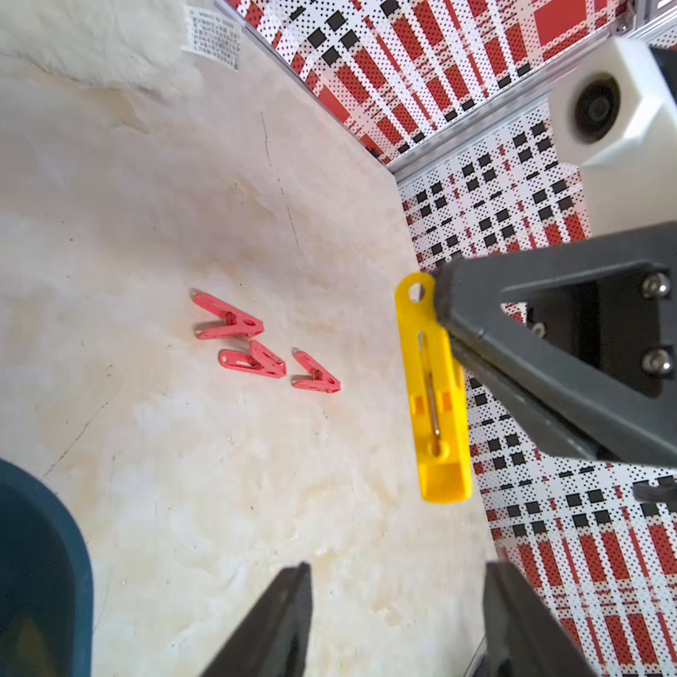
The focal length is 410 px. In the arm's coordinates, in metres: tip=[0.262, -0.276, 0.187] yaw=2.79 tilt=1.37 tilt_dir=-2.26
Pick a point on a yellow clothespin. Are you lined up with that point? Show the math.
Yellow clothespin: at (438, 398)
Where the gripper would land if lowered vertically: (35, 645)
Offset right in the image ~ -0.019 m (measured parallel to the ground, though from here the point appears right of the landing spot)
Offset up in the image ~ 0.030 m
Image right, in the arm's axes = (cos(yaw), sin(yaw)) = (cos(2.79), sin(2.79)) = (-0.939, 0.344)
Image up, in the arm's axes = (-sin(yaw), cos(yaw)) = (-0.344, -0.939)
Move = offset right * image right + offset up * image up = -0.019 * (-0.939, 0.344) + 0.030 * (-0.344, -0.939) = (0.008, -0.035) m
New position = tip + move = (0.262, -0.276) + (0.008, -0.035) = (0.270, -0.311) m
Length of the move = sqrt(0.008**2 + (-0.035)**2) = 0.036 m
Lined up (within 0.02 m)? 0.036 >= 0.02, so no
